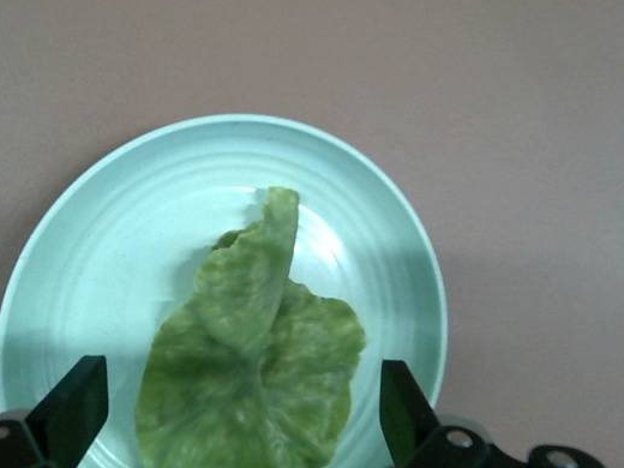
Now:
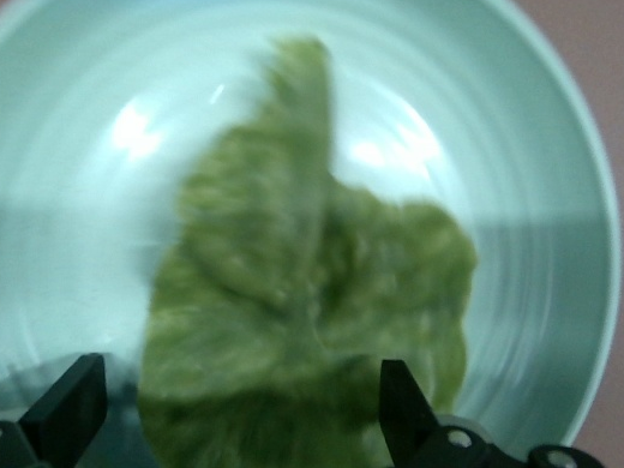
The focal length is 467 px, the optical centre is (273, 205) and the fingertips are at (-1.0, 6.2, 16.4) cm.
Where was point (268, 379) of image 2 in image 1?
[224, 403]
